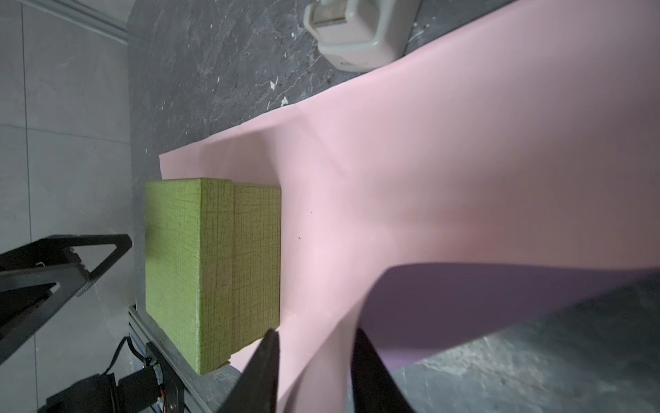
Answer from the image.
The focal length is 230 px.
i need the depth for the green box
16.3 cm
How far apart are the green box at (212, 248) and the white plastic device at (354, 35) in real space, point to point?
15.2 cm
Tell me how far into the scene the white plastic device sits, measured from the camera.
12.3 cm
